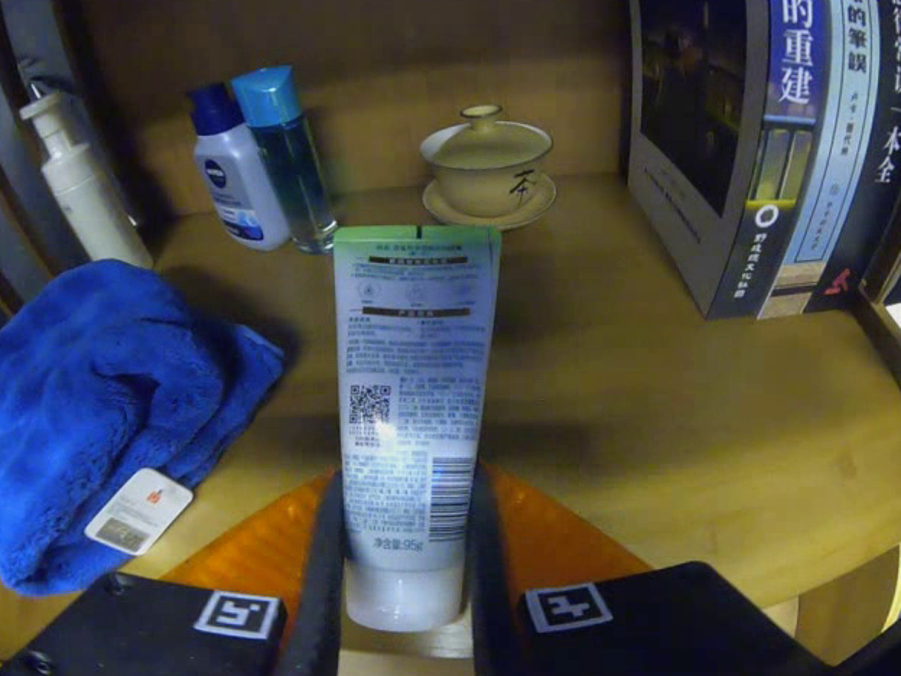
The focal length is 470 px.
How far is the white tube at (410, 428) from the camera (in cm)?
12.1
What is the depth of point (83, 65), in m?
0.299
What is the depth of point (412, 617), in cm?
10.7
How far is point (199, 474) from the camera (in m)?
0.184
